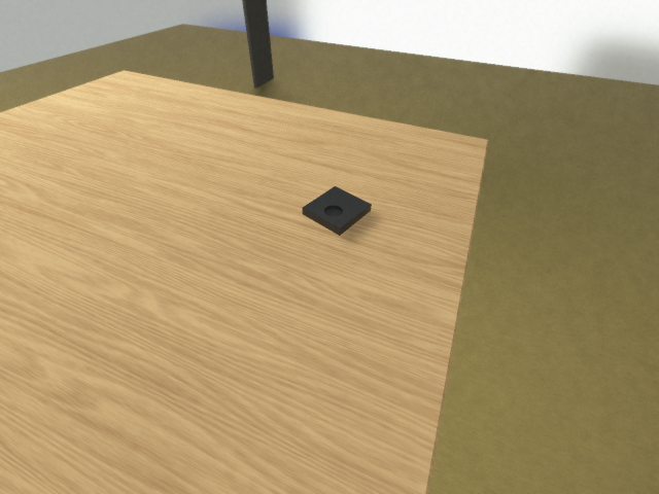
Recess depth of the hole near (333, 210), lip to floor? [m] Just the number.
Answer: 0.005
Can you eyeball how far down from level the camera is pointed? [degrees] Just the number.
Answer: 45
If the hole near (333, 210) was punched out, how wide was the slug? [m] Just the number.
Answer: 0.022
